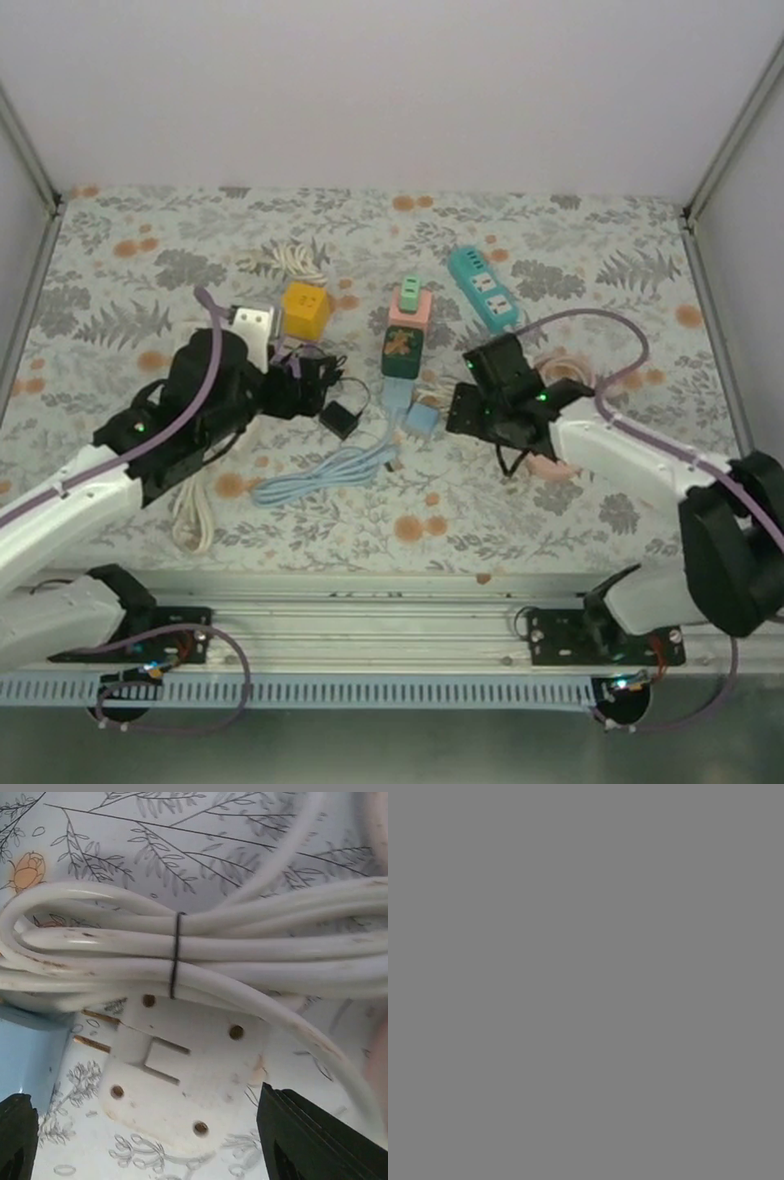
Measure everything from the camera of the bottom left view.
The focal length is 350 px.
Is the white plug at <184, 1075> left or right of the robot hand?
Going by the photo, right.

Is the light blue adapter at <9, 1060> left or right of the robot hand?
Going by the photo, left.

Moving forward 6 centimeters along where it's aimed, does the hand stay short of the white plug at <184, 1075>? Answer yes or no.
no

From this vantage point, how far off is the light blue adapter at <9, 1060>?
The light blue adapter at <9, 1060> sits about 14.3 centimeters away.

